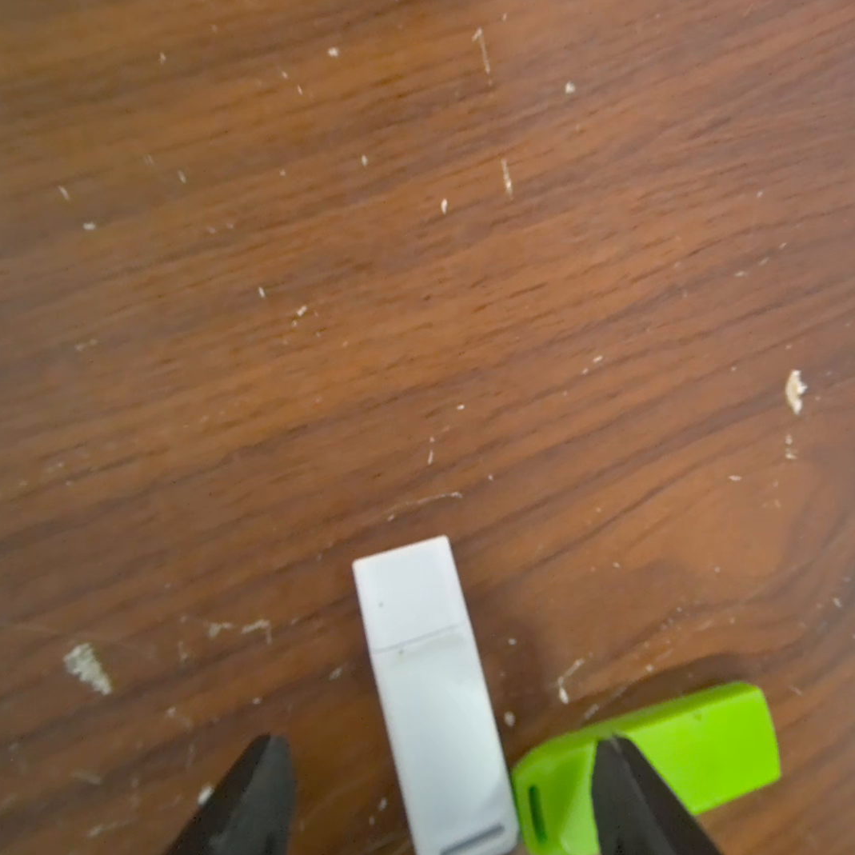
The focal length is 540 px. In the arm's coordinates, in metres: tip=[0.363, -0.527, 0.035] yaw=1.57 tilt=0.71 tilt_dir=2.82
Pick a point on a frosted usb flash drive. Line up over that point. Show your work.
Frosted usb flash drive: pixel (442, 733)
Going straight down, the gripper lands at: (443, 732)
Gap right in the image ≈ 0.000 m
Gap up in the image ≈ 0.000 m
Image right, in the arm's axes = (cos(yaw), sin(yaw)) = (cos(1.57), sin(1.57)) = (0.001, 1.000)
Image up, in the arm's axes = (-sin(yaw), cos(yaw)) = (-1.000, 0.001)
Move = gap right · image right + gap up · image up = 0.000 · (0.001, 1.000) + 0.000 · (-1.000, 0.001) = (0.000, 0.000) m
New position = tip + move = (0.363, -0.527) + (0.000, 0.000) = (0.363, -0.527) m
Length of the move = √(0.000² + 0.000²) = 0.000 m
Lined up before the move (within 0.02 m)? 0.000 < 0.02, so yes
